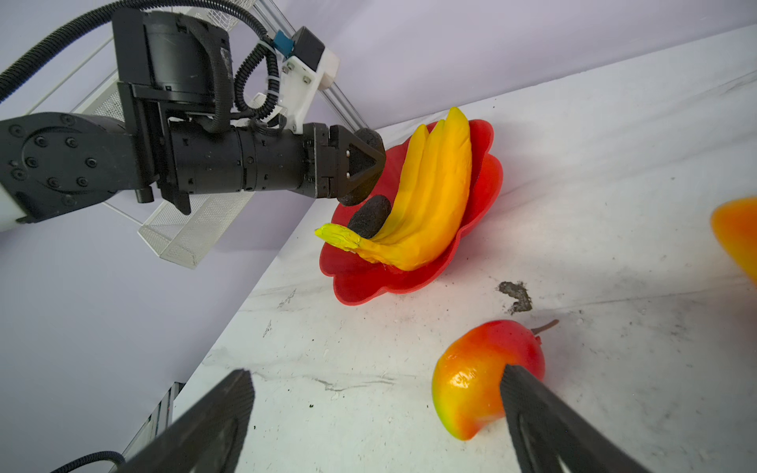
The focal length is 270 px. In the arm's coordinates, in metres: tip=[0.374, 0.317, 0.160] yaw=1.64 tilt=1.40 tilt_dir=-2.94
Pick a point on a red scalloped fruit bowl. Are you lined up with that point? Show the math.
Red scalloped fruit bowl: at (364, 280)
Where the gripper would land if it went straight down: (513, 461)
Gap right in the image ≈ -0.096 m
Gap up in the image ≈ 0.166 m
Image right, in the arm's axes = (cos(yaw), sin(yaw)) = (cos(1.64), sin(1.64)) = (-0.069, 0.998)
Image up, in the arm's axes = (-sin(yaw), cos(yaw)) = (-0.998, -0.069)
Move = gap right * image right + gap up * image up = -0.096 * (-0.069, 0.998) + 0.166 * (-0.998, -0.069) = (-0.159, -0.107) m
New position = tip + move = (0.374, 0.317) + (-0.159, -0.107) = (0.215, 0.210) m
Distance to move = sqrt((-0.159)^2 + (-0.107)^2) = 0.192 m
Lined up (within 0.02 m)? 0.192 >= 0.02, so no
